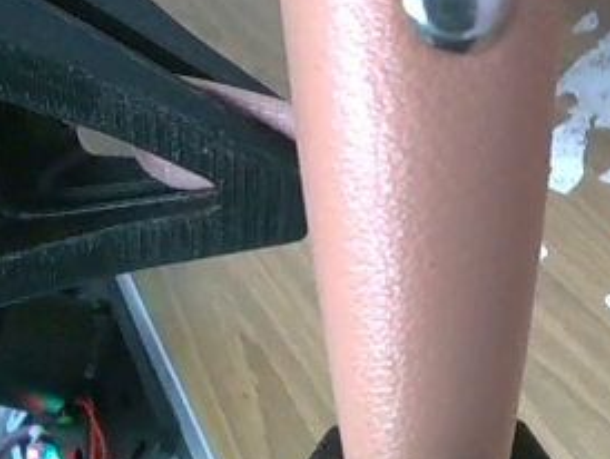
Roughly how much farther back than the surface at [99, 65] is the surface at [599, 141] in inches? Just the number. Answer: 6.2
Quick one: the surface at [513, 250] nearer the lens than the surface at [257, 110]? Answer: yes
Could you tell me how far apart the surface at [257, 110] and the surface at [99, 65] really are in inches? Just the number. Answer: 1.0
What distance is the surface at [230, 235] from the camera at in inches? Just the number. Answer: 5.8
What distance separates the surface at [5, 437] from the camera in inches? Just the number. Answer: 20.9
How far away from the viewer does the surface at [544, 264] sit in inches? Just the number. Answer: 11.5
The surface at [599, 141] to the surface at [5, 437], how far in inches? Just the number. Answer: 15.3
